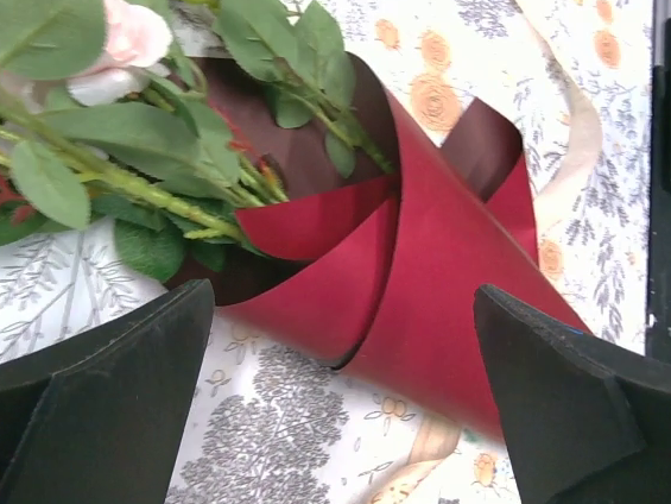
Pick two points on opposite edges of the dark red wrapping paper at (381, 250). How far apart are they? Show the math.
Actual size: about 11.8 cm
Edges: (332, 365), (429, 141)
Apparent size = sqrt((429 - 332)^2 + (365 - 141)^2) = 244 px
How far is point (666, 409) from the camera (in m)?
0.060
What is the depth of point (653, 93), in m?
0.448
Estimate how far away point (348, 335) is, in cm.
20.6
